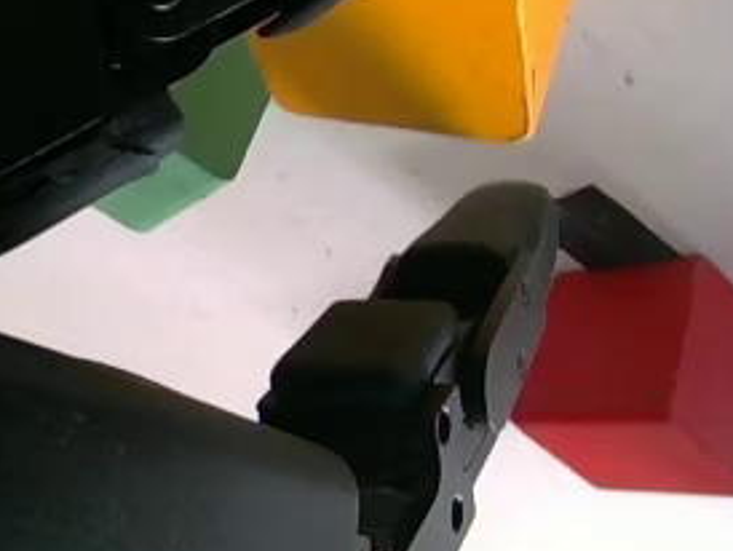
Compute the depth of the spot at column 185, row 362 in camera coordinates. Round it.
Looks like 47 centimetres.
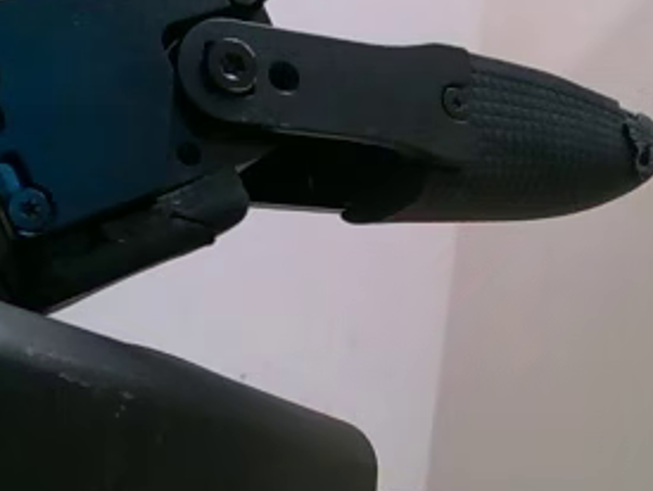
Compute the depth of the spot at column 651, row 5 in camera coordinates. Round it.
Looks like 93 centimetres.
